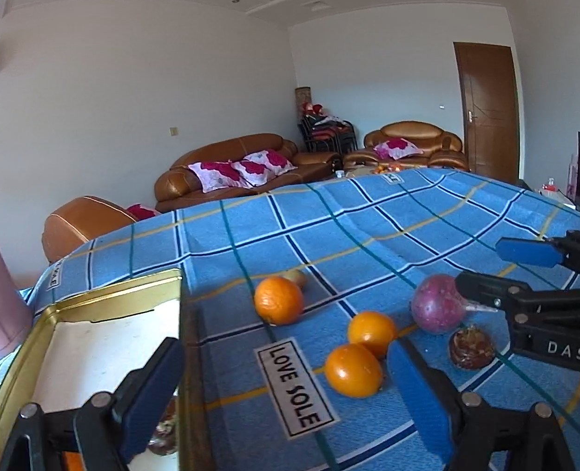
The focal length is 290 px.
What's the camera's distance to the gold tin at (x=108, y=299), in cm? 27.4 cm
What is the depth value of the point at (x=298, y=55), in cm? 405.3 cm
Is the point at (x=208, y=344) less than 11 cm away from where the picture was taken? No
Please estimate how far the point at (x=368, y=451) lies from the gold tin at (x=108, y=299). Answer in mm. 303 mm
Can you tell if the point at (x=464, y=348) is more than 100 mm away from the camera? Yes
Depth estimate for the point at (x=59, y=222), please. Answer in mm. 1069 mm
